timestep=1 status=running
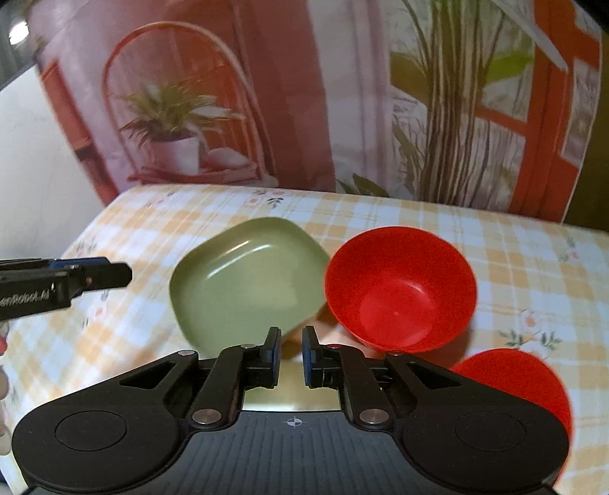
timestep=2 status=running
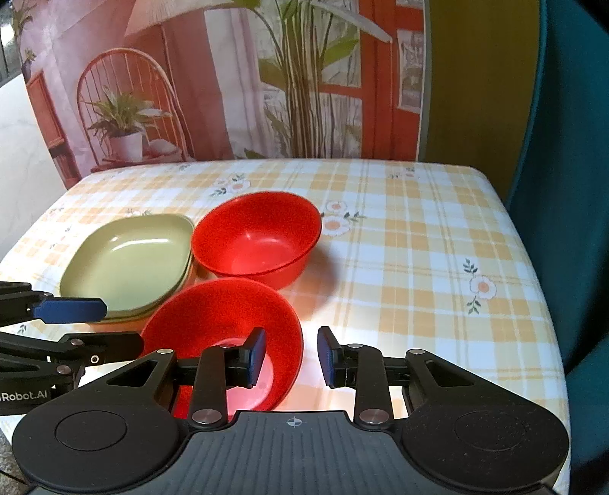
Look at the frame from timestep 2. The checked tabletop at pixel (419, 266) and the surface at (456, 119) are 13 inches apart.
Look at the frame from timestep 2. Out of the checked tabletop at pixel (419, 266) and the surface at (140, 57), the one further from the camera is the surface at (140, 57).
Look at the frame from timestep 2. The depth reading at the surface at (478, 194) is 13 inches.
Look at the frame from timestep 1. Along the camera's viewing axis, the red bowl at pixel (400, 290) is 9 inches out.
